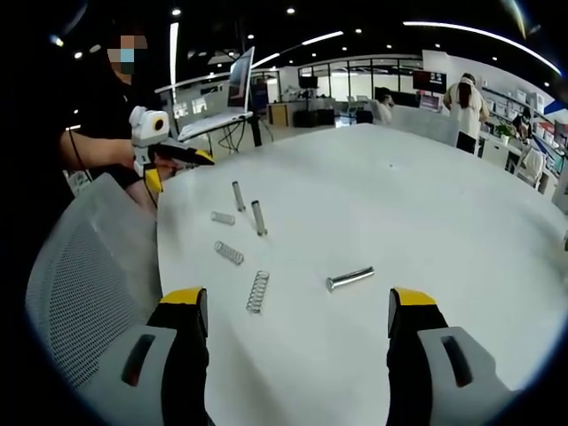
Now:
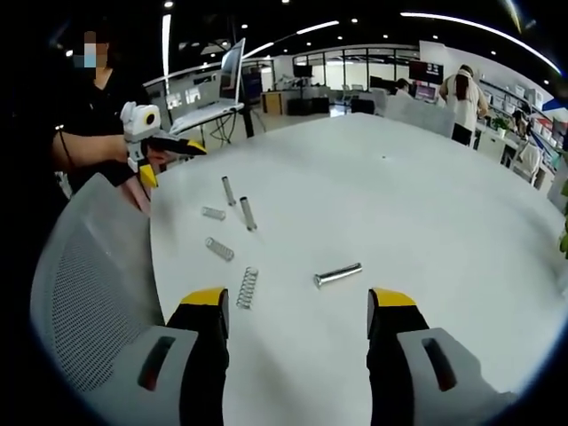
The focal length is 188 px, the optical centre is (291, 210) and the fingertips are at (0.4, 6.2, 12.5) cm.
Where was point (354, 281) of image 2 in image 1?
[366, 284]
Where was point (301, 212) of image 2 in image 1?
[311, 218]
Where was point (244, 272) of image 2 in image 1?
[255, 275]
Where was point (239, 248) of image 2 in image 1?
[249, 253]
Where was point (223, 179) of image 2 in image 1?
[233, 184]
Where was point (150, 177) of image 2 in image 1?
[155, 181]
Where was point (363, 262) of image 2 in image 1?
[374, 265]
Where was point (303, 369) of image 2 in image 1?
[316, 373]
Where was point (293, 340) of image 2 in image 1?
[305, 343]
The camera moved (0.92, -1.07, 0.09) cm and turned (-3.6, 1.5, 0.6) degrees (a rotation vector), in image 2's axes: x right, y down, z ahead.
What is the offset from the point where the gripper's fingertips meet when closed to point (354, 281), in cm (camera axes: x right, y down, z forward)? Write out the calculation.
Same point in image 1: (366, 284)
Lens distortion: too large to triangulate
Depth ≈ 20.9 cm
Right of the camera ≈ 7.7 cm
Down from the camera ≈ 8.6 cm
From the fingertips = (right, down, depth) - fingertips = (7.7, 8.6, 20.9) - (0.4, 6.2, 12.5) = (7.3, 2.4, 8.4) cm
If I closed now, would that point be between the fingertips? no
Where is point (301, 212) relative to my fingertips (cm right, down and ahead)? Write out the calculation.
Same point in image 1: (311, 218)
Lens distortion: small
Corrected for the turn = (311, 218) rotated by (3.6, -1.5, -0.6) degrees = (306, 206)
Shift in y = 206 - 212 = -6 px, too small to triangulate
Depth ≈ 32.3 cm
Right of the camera = (x - centre x) * depth / focal length = (301 - 291) * 32.3 / 188 = 1.7 cm
Down from the camera = (y - centre y) * depth / focal length = (212 - 210) * 32.3 / 188 = 0.3 cm
From the fingertips = (right, down, depth) - fingertips = (1.7, 0.3, 32.3) - (0.4, 6.2, 12.5) = (1.3, -5.9, 19.8) cm
If I closed now, would that point be between the fingertips? no
